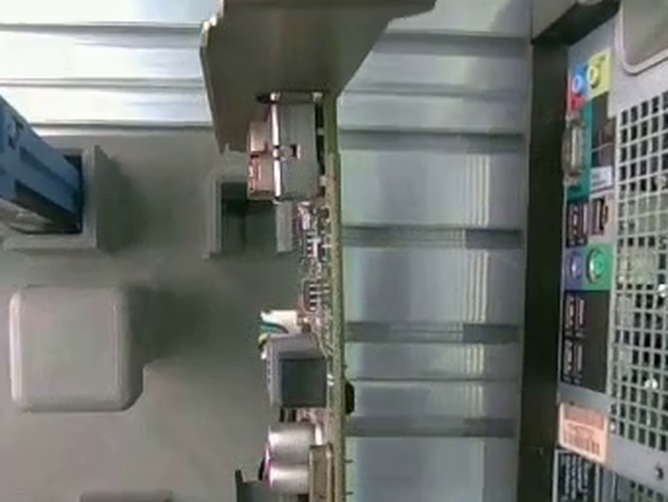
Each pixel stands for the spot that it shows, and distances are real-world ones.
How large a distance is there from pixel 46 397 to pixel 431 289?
7.65 inches

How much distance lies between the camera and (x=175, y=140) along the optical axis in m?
0.314

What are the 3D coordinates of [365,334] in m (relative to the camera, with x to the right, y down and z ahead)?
(0.013, 0.035, 0.324)

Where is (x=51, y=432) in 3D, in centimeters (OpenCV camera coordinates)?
(-11.5, 7.3, 29.8)

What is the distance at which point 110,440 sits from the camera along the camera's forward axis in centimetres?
30.2

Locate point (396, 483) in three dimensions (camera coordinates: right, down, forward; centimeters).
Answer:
(2.6, 9.8, 32.2)

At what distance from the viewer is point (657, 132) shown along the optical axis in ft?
0.846

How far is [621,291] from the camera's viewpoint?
275 mm

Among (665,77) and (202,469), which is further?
(202,469)

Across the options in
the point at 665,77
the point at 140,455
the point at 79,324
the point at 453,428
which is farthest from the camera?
the point at 453,428

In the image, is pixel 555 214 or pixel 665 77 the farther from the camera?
pixel 555 214

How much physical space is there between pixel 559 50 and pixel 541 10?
17mm

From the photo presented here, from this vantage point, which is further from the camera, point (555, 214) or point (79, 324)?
point (555, 214)

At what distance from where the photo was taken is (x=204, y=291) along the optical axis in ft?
1.020

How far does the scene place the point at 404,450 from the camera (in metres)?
0.324

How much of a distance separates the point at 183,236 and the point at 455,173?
0.378 feet

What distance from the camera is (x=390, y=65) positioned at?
1.086 ft

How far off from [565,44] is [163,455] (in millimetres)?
227

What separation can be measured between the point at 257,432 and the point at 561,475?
0.124 metres

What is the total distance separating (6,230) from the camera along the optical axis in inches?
10.17

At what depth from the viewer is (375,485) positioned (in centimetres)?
32.1

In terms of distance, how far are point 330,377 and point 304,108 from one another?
4.1cm

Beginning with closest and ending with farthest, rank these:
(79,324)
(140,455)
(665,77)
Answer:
(79,324) < (665,77) < (140,455)
